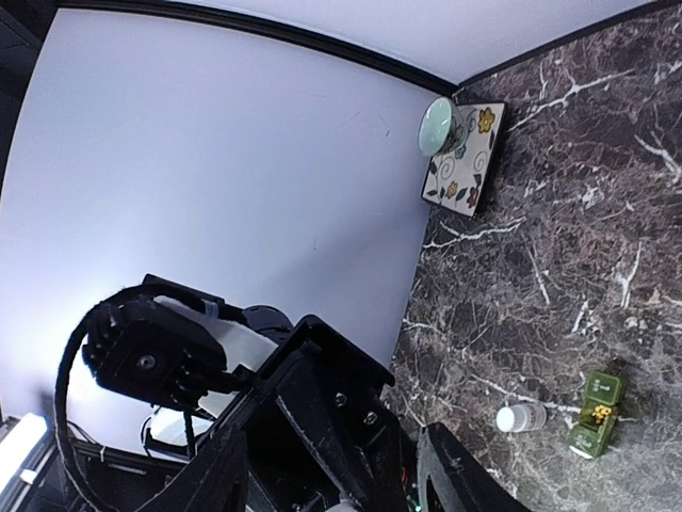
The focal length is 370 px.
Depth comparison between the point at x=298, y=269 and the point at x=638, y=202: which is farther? the point at x=298, y=269
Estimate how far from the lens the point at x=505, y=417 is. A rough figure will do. 35 cm
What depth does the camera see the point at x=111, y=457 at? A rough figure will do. 68 cm
